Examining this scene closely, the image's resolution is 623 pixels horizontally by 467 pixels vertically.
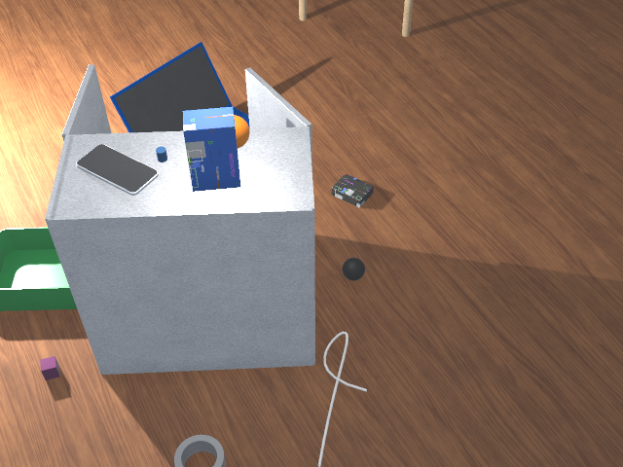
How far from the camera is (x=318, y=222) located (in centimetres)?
223.2

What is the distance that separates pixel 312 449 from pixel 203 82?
1235 millimetres

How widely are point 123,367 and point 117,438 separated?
17.1 centimetres

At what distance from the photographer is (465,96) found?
261.0 centimetres

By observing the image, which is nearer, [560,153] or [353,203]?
[353,203]

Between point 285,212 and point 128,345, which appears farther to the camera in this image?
point 128,345

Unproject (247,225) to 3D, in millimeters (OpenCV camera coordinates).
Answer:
(-123, -16, 1548)

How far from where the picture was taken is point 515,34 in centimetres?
285.0

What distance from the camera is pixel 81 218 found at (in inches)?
59.68

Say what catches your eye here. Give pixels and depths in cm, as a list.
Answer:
- ball [353, 269]: 204.7 cm
- phone [117, 169]: 159.5 cm

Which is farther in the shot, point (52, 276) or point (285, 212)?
point (52, 276)

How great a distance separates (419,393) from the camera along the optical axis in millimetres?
1859

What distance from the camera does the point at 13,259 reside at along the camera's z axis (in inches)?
84.36

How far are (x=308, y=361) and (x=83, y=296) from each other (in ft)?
1.78

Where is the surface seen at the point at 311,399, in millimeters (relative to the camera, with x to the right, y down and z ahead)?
(-1, 381, 1850)

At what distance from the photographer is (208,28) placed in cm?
288.7

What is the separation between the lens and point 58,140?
97.44 inches

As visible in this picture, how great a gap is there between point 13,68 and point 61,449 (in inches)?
58.47
